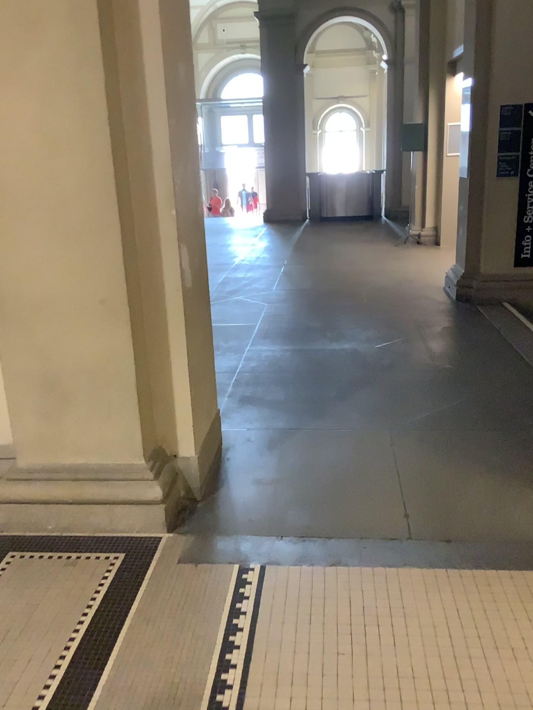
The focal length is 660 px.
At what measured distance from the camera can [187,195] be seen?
2.93 m

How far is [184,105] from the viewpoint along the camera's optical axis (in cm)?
287

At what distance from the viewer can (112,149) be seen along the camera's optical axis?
253cm

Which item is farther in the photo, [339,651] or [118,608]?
[118,608]

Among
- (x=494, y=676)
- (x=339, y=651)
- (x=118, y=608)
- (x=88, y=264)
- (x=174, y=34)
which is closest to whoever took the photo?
(x=494, y=676)

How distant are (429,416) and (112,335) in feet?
6.62

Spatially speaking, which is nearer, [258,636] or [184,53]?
[258,636]

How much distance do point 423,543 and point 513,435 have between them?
1.21m

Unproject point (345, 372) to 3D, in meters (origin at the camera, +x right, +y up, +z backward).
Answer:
(0.55, -0.12, -4.60)

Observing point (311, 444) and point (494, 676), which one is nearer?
point (494, 676)

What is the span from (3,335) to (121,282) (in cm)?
52

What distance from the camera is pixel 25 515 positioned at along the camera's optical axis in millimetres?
2813

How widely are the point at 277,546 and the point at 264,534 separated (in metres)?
0.11

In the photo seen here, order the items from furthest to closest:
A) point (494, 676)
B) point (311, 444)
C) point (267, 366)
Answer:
point (267, 366) > point (311, 444) > point (494, 676)

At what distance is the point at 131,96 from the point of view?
2488 millimetres

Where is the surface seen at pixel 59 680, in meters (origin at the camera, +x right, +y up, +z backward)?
(-0.62, -0.97, -2.00)

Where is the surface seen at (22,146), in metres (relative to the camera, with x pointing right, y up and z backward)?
(-0.89, 0.76, -2.40)

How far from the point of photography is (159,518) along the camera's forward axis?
273 centimetres

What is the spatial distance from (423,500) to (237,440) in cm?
110

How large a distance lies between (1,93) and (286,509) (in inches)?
78.7

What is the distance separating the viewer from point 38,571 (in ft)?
8.33

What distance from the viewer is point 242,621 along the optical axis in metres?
2.21

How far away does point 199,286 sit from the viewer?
304 cm
